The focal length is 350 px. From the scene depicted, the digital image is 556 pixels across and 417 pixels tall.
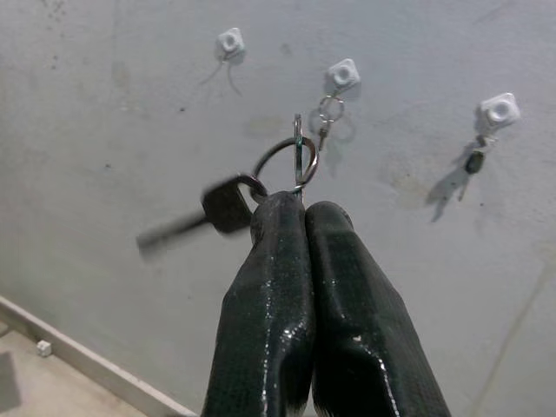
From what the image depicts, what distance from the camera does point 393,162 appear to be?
550mm

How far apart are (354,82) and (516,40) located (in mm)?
214

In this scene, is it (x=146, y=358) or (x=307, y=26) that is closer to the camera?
(x=307, y=26)

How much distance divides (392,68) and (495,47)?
0.133 meters

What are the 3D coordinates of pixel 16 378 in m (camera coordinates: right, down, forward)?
(-0.693, 0.460, 0.939)

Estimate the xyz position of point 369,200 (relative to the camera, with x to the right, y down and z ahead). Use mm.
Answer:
(152, -8, 577)

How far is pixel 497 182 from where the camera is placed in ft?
1.644

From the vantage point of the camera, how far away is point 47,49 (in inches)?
31.67

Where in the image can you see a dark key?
(221, 206)

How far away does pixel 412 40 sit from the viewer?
0.503 meters

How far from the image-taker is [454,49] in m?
0.486

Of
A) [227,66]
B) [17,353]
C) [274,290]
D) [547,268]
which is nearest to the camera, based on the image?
[274,290]

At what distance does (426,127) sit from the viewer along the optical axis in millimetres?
521

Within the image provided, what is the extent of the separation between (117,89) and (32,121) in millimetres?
302

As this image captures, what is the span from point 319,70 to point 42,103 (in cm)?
69.7

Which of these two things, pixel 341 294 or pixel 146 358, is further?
pixel 146 358

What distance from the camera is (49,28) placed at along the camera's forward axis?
0.789 m

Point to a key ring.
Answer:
(286,160)

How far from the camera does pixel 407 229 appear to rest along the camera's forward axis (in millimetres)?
566
